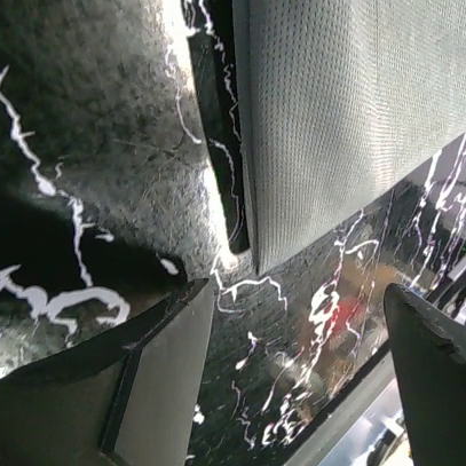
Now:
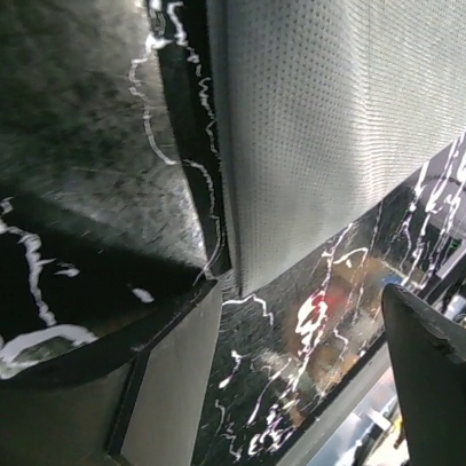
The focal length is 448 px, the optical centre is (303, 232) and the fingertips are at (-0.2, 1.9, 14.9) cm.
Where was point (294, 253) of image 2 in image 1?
[307, 234]
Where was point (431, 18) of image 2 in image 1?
[435, 15]
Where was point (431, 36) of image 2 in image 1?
[436, 32]
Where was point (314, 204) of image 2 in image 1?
[326, 185]
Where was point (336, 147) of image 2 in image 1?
[346, 128]
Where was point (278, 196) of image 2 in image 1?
[293, 174]
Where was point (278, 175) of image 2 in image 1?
[293, 153]
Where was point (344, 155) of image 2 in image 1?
[353, 137]
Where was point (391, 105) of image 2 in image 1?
[398, 96]
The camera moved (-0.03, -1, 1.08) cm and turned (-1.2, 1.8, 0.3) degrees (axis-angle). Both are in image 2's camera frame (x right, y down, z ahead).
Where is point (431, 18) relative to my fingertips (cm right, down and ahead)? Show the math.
Same point in image 1: (435, 15)
Lens distortion: small, but the shift is too small to rely on once the turn is undone
Estimated depth ≈ 13.7 cm
Right of the camera = (x − centre x) × depth ÷ focal length = (431 − 303) × 13.7 ÷ 448 = 3.9 cm
Down from the camera = (y − centre y) × depth ÷ focal length = (18 − 232) × 13.7 ÷ 448 = -6.5 cm
From the fingertips = (right, down, depth) − fingertips = (3.9, -6.5, 13.7) − (-0.2, 1.9, 14.9) = (4.1, -8.4, -1.2) cm
Would closing now pinch that exact spot? no
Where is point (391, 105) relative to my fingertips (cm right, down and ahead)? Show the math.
Same point in image 1: (398, 96)
Lens distortion: small
Corrected for the turn = (398, 96) rotated by (1.2, -1.8, -0.3) degrees = (383, 86)
Shift in y = 86 − 105 = -19 px
Pixels from centre = 86 − 232 = -146 px
Depth = (focal length × move down − pixels from centre × move ahead) ÷ shift = (448 × (-1) − (-146) × 1.08) ÷ (-19) = (-448 − (-157.68)) ÷ (-19) = -290.32 ÷ (-19) = 15.3 cm
Right of the camera = (x − centre x) × depth ÷ focal length = (391 − 303) × 15.3 ÷ 448 = 3.0 cm
Down from the camera = (y − centre y) × depth ÷ focal length = (105 − 232) × 15.3 ÷ 448 = -4.3 cm
From the fingertips = (right, down, depth) − fingertips = (3.0, -4.3, 15.3) − (-0.2, 1.9, 14.9) = (3.2, -6.2, 0.4) cm
Would closing now pinch that exact spot? no
